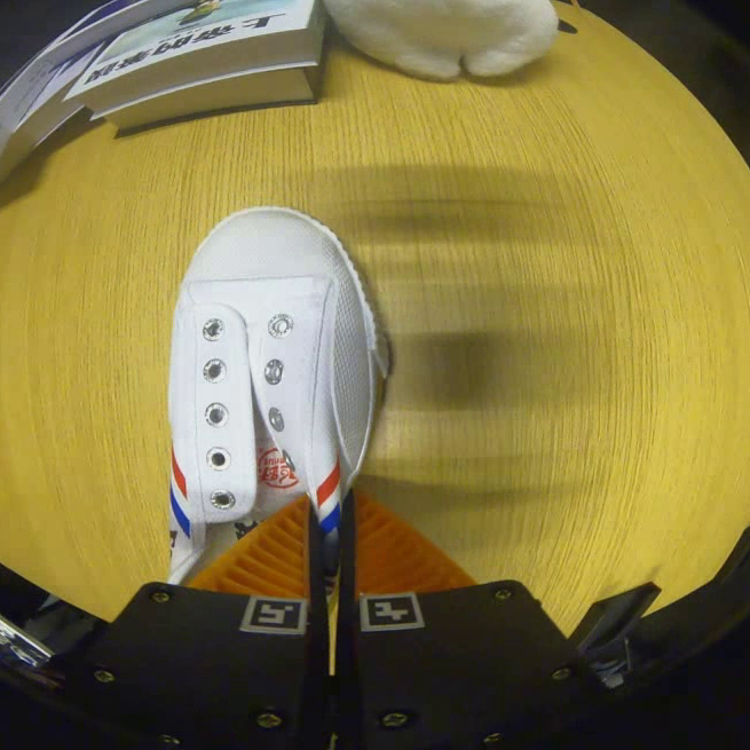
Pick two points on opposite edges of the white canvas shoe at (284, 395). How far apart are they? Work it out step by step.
Real span ≈ 8.2 cm
Endpoints: (168, 395), (377, 395)
Apparent span = 377 − 168 = 209 px
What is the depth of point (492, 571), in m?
0.158
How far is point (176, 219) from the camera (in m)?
0.196
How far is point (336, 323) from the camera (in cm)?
13.3
